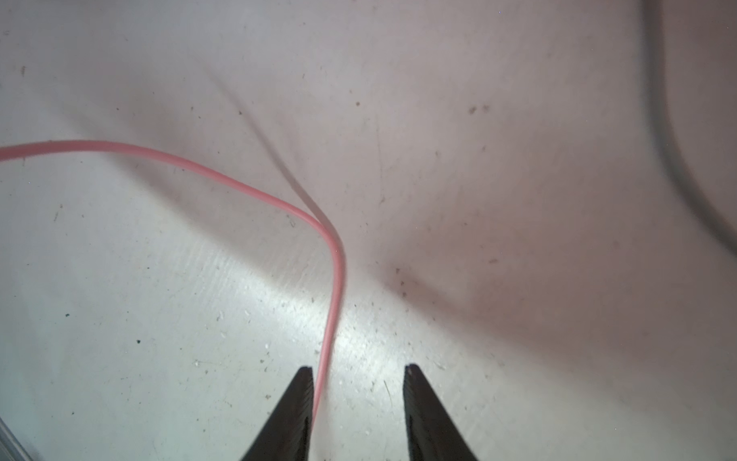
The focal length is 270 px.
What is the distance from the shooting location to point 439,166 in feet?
0.414

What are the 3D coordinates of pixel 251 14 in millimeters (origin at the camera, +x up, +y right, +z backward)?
(112, -65, -145)

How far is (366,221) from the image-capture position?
137 millimetres

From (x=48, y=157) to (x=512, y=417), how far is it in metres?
0.351

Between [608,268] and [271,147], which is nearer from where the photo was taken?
[608,268]

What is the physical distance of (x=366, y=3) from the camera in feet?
0.423

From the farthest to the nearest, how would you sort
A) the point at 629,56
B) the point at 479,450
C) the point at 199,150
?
the point at 199,150, the point at 479,450, the point at 629,56

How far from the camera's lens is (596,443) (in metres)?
0.119

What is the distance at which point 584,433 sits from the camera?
0.392 ft

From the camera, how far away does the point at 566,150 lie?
11.3 centimetres

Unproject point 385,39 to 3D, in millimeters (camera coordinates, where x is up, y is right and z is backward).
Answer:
(85, 8, -128)

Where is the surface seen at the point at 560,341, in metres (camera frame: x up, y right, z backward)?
(-0.044, 0.081, -0.119)

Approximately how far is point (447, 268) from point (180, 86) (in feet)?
0.611

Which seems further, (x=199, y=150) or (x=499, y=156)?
(x=199, y=150)

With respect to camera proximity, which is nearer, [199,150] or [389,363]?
[389,363]

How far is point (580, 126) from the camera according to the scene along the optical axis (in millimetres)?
111

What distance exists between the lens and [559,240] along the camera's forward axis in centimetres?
11.6

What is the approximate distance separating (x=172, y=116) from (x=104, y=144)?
0.067 metres

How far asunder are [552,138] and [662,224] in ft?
0.162

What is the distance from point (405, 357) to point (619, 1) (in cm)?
16.3

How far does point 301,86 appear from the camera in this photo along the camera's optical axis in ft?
0.462

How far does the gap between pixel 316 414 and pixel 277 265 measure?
8.2 centimetres

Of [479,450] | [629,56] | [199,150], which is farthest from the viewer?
[199,150]
